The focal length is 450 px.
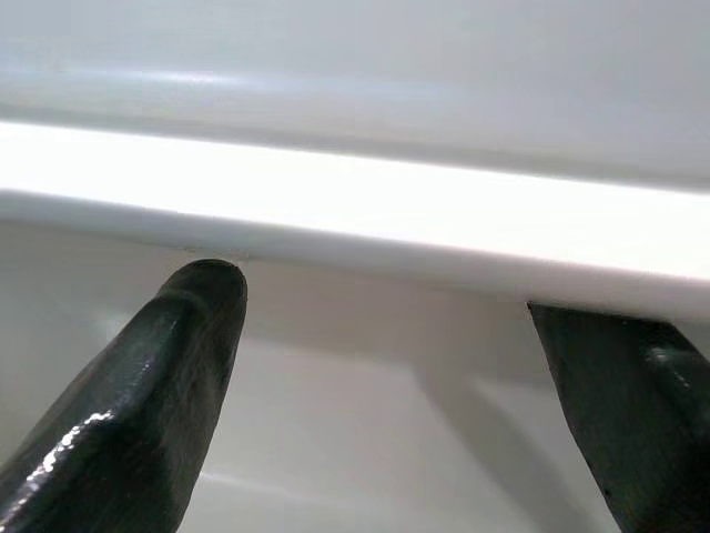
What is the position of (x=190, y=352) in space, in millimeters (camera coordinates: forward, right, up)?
(66, -24, -14)

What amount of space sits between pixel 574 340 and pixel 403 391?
46 mm

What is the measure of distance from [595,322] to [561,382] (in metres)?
0.016

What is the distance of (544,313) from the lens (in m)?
0.081

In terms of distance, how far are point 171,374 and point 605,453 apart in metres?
0.068

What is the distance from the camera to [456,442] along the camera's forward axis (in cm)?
11.3

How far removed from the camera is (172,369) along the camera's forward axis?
0.062 metres

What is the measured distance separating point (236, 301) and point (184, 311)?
0.013 m

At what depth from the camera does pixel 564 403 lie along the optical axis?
3.24 inches

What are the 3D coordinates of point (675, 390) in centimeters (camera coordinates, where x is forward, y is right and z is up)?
(5.9, 4.3, -1.7)

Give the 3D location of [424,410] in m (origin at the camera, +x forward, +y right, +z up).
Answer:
(0.112, 0.018, -0.038)

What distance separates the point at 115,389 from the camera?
2.25 inches

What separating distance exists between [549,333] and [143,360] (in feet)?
0.225

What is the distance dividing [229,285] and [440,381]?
2.31 inches

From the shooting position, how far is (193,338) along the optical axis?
0.220 feet

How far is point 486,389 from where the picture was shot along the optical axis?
4.20 inches

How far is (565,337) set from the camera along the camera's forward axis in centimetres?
7.8

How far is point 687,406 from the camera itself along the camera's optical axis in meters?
0.056
